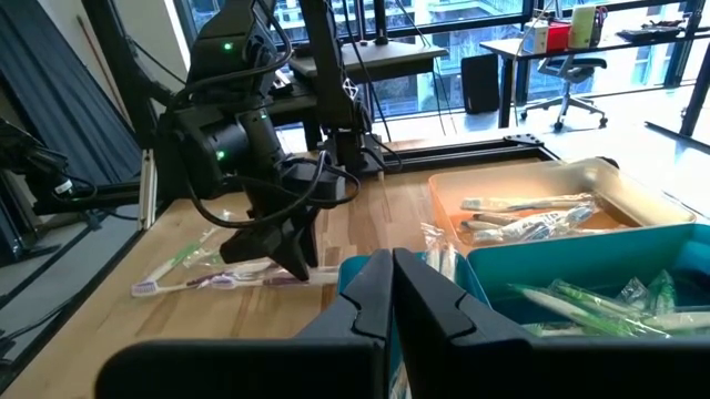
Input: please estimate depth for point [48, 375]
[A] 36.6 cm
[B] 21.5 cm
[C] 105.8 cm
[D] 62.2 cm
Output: A
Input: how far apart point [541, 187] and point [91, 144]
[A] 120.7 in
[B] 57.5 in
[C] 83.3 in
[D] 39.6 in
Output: A
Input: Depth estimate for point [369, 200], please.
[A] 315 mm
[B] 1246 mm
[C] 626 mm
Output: C
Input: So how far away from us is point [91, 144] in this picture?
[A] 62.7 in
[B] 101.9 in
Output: B
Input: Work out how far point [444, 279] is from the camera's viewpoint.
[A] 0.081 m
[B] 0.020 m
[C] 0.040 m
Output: A
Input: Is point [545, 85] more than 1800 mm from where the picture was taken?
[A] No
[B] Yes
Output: B
